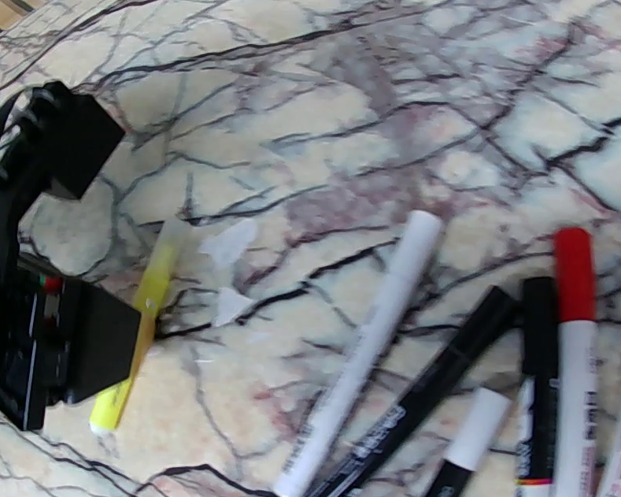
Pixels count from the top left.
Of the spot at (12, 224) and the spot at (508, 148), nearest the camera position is the spot at (12, 224).
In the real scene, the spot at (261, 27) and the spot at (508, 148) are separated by 0.195 m, point to point.
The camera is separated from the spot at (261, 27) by 0.342 m.
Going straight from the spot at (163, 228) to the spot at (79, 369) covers 0.117 m.
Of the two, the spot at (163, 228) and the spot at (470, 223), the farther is the spot at (163, 228).
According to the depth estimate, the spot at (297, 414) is 0.237 m from the camera.
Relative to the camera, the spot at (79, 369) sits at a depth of 0.219 m.
